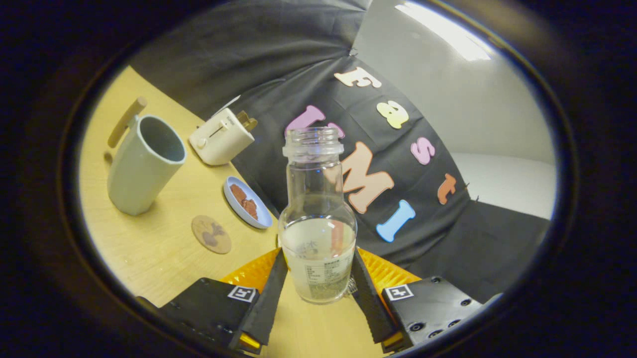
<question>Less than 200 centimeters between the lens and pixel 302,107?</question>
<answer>yes</answer>
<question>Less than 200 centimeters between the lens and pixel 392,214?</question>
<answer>yes</answer>
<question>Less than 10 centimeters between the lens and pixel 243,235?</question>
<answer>no</answer>
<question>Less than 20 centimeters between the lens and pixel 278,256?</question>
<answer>yes</answer>
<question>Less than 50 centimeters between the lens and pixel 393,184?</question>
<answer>no</answer>
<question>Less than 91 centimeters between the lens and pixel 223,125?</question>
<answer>yes</answer>
